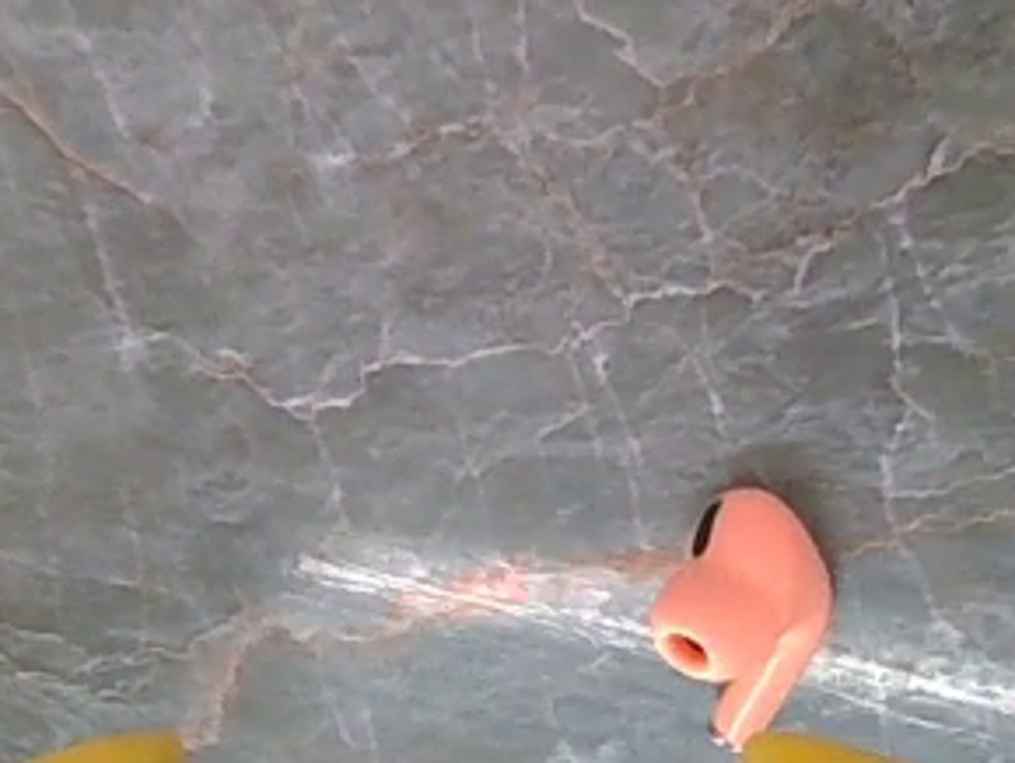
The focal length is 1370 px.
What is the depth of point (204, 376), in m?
0.179
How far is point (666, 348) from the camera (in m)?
0.157
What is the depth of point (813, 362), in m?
0.152
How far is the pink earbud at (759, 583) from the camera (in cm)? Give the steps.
Actual span ≈ 2.1 cm
Endpoints: (701, 681), (798, 519)
Span in the image = √((798 - 701)² + (681 - 519)²) = 189 px
Depth = focal length · actual span / span in the image = 1370 · 2.1 / 189 = 15.2 cm
